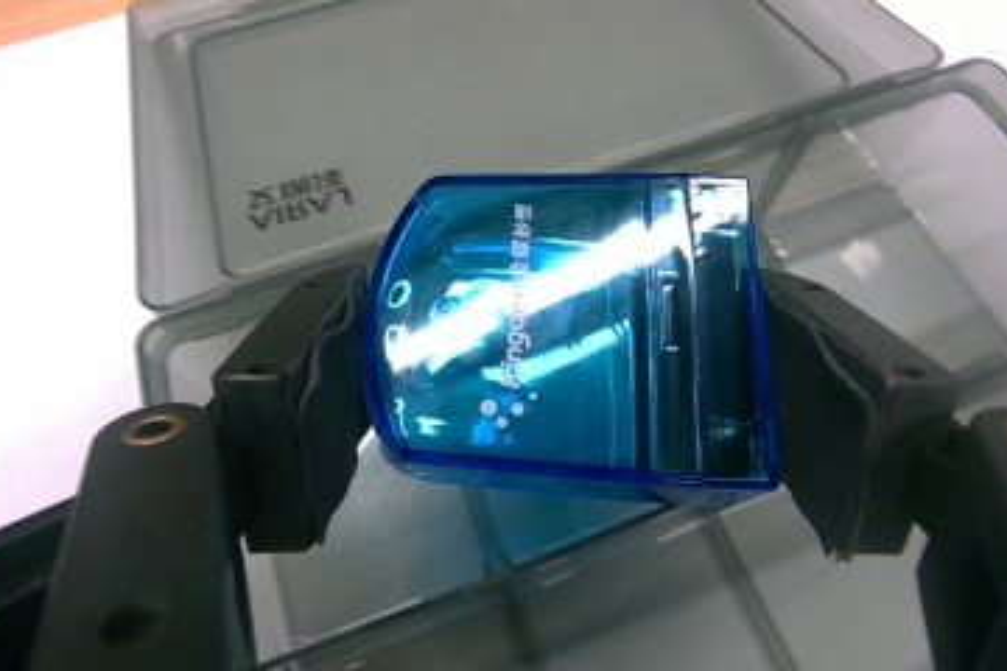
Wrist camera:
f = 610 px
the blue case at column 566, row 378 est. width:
62mm
